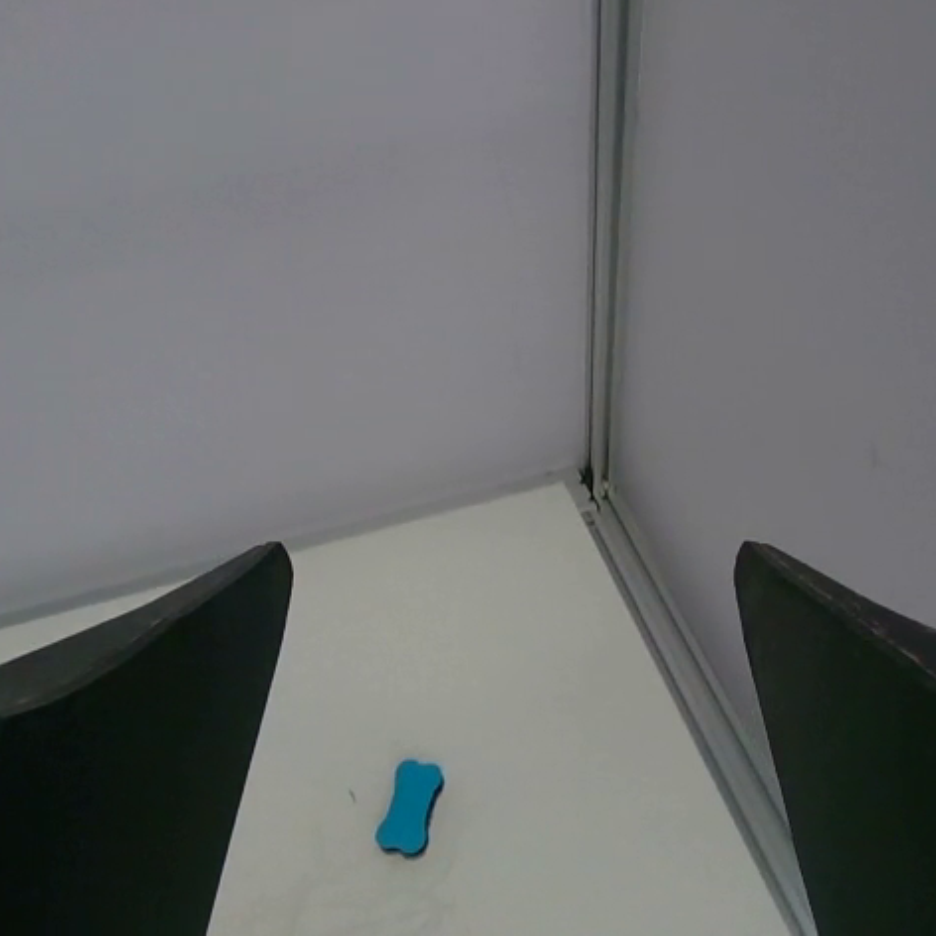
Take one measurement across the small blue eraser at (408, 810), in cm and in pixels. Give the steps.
Physical span ~ 7.1 cm
Edge pixels: (398, 852), (421, 762)
Span in pixels = sqrt((421 - 398)**2 + (852 - 762)**2) = 93 px
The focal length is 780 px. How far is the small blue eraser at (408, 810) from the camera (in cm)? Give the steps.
Distance = focal length * physical span / span in pixels = 780 * 7.1 / 93 = 59.5 cm
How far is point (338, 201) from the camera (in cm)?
61.2
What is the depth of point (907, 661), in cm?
8.8
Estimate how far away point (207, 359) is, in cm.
66.7
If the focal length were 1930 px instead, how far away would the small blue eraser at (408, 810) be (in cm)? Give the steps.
Distance = focal length * physical span / span in pixels = 1930 * 7.1 / 93 = 147.3 cm
